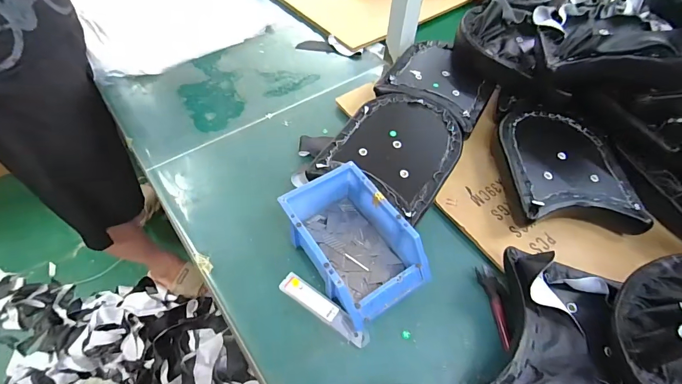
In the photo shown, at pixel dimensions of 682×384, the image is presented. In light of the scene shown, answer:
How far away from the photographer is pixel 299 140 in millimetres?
623

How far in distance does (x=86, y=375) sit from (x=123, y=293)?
0.233m

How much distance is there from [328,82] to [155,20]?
42.3cm

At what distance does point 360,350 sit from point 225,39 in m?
0.689

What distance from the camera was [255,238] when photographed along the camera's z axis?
0.518 metres

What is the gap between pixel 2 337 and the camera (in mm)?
1093

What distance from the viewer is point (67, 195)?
72.3cm

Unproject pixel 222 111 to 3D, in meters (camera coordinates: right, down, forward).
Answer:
(-0.210, -0.144, 0.665)

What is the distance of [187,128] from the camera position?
636 mm

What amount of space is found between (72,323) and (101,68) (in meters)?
0.803

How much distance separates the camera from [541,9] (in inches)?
24.00

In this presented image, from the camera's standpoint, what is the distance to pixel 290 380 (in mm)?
423

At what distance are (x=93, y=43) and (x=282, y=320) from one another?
67.2 cm

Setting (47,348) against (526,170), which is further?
(47,348)

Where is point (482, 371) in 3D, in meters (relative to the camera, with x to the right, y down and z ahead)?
(0.162, 0.205, 0.429)

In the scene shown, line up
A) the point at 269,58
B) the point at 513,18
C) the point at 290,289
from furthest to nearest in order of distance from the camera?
the point at 269,58 > the point at 513,18 > the point at 290,289

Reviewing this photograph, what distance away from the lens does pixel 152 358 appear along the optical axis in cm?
92.9

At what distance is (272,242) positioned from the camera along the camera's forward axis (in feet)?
1.690

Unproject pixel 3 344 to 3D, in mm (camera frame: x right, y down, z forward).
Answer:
(-978, 443, 1083)

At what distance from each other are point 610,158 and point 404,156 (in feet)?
1.044

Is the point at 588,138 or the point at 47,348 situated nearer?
the point at 588,138

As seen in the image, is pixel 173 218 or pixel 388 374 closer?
pixel 388 374

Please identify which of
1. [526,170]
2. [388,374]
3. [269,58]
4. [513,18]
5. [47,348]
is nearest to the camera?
[388,374]
